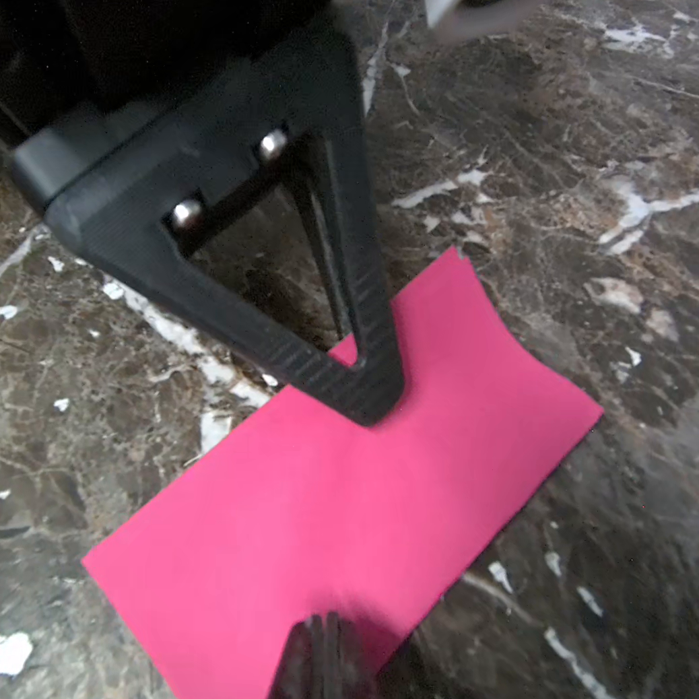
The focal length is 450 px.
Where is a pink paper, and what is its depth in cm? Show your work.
Pixel: (325, 514)
Endpoints: (161, 672), (533, 358)
Apparent size = sqrt((533 - 161)^2 + (672 - 358)^2) = 487 px
Actual size ≈ 12.2 cm
Depth = focal length * actual size / apparent size = 450 * 12.2 / 487 = 11.3 cm
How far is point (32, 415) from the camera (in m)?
0.13
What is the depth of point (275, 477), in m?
0.12
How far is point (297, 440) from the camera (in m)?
0.12
